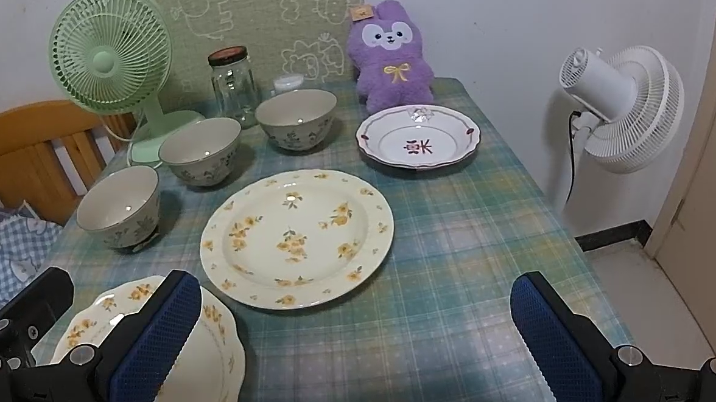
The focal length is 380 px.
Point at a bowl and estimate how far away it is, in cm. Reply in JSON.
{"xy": [210, 160], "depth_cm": 46.5}
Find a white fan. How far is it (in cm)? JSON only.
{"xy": [632, 95], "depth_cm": 59.6}
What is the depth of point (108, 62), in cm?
45.9
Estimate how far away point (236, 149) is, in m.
0.503
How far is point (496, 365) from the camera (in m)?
0.266
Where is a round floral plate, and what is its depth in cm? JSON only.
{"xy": [301, 238], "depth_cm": 41.3}
